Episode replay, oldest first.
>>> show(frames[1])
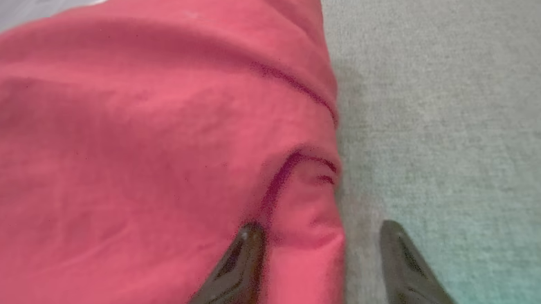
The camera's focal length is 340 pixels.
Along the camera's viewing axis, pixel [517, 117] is four inches out.
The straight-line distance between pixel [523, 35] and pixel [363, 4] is three inches.
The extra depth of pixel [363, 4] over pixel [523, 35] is two inches.
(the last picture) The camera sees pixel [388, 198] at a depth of four inches.
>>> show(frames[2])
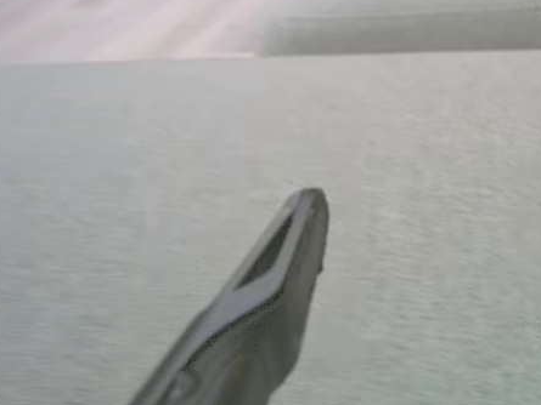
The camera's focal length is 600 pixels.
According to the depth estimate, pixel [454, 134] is eleven inches from the camera.
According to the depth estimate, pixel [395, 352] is seven inches from the camera.
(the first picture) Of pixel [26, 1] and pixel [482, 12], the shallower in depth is pixel [482, 12].
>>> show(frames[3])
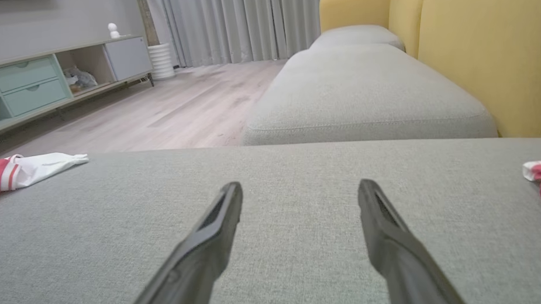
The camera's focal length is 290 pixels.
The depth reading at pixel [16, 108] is seventy-four inches.
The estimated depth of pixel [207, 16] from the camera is one hundred forty-seven inches.
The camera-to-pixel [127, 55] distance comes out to one hundred eight inches.
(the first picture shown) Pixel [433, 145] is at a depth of four inches.
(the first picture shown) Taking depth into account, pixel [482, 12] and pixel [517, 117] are three inches apart.
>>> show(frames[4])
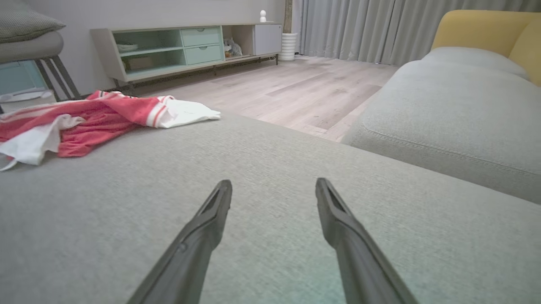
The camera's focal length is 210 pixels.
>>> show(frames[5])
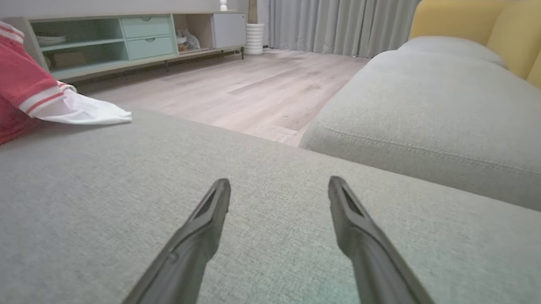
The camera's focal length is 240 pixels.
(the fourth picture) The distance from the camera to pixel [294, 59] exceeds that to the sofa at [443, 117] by one hundred eleven inches.
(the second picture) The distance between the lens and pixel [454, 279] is eight inches.
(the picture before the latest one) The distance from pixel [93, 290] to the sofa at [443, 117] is twenty-three inches.
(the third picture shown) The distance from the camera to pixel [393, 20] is eighty-three inches.
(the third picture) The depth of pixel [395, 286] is three inches.
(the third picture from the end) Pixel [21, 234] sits thirteen inches from the camera.
